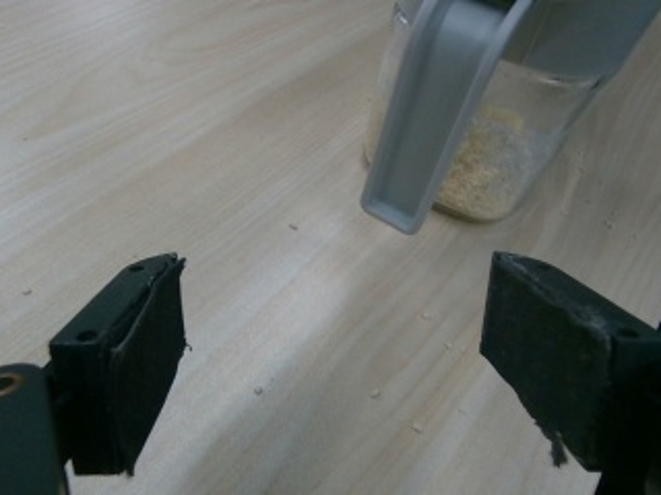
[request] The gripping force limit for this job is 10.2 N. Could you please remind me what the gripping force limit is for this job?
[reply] 10.2 N
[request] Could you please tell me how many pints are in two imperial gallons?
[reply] There are 16 pints in two imperial gallons.
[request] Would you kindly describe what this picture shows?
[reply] A clear container with a grey handle and some pale, grainy contents stands on a light wood-grain surface scattered with small crumbs, with two dark gripper fingers in the foreground.
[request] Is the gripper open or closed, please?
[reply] It is open.
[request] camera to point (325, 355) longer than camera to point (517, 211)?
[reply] No.
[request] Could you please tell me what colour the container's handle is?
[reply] The handle is grey.
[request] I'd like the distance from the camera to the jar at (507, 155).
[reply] 15.9 cm.
